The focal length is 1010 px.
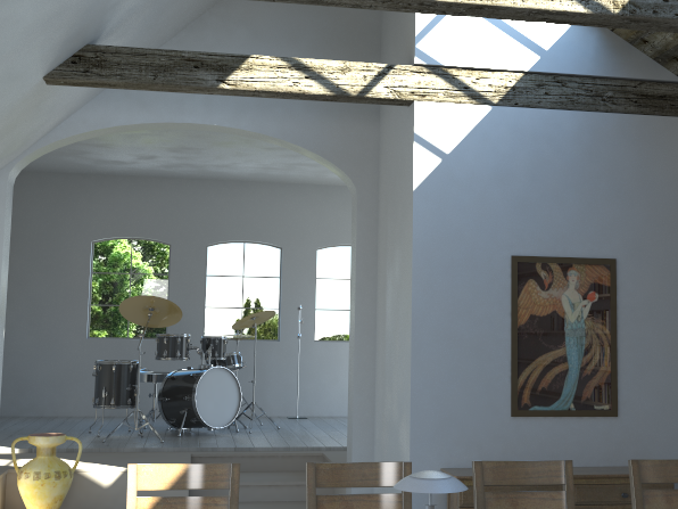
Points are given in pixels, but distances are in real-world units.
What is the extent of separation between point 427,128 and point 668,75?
1.78 metres

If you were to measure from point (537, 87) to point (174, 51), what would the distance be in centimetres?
242

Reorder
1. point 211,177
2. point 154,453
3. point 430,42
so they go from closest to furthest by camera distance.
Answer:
point 430,42 → point 154,453 → point 211,177

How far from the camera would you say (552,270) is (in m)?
6.66

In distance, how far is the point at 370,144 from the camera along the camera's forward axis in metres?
7.85

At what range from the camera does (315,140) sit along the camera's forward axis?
7.80 metres

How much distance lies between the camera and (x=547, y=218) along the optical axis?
669cm

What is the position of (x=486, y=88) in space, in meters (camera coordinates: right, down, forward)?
(0.99, -1.12, 6.71)

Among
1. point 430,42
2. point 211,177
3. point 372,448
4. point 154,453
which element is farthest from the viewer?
point 211,177

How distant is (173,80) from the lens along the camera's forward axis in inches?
253

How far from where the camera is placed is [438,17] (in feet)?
21.9

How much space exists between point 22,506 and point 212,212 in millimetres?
5462

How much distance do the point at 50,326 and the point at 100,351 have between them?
67 centimetres

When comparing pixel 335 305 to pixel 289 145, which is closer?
pixel 289 145

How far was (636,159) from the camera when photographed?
6808mm

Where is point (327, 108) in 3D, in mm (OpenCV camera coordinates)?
(-91, -1134, 7828)

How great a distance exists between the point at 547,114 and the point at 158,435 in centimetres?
501

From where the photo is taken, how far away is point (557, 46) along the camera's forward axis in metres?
6.79

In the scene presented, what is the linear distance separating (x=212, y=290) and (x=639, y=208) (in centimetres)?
710

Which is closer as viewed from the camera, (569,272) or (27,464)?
(569,272)

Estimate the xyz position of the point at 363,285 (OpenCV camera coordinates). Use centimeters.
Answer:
(19, 23, 777)

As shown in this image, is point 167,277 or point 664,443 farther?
point 167,277

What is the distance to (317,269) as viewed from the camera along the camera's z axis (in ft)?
42.8
